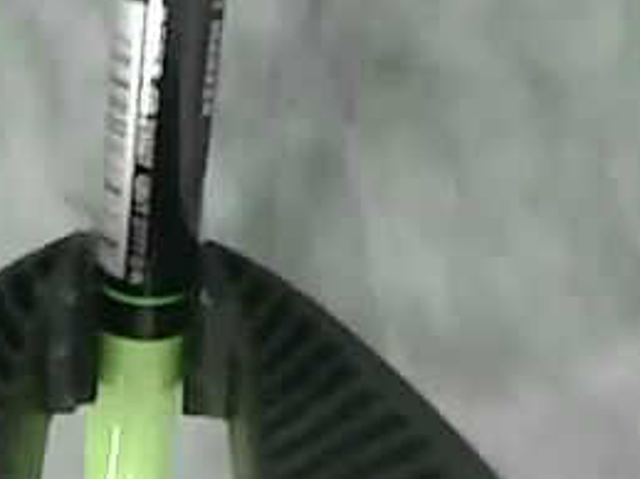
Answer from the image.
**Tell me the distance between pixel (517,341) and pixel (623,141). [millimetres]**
35 mm

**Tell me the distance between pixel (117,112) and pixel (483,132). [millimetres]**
58 mm

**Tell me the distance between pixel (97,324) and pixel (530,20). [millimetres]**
67 mm

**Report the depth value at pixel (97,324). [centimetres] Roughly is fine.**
12 cm

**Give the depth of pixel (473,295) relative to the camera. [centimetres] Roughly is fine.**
17 cm

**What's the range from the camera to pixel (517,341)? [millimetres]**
171 mm

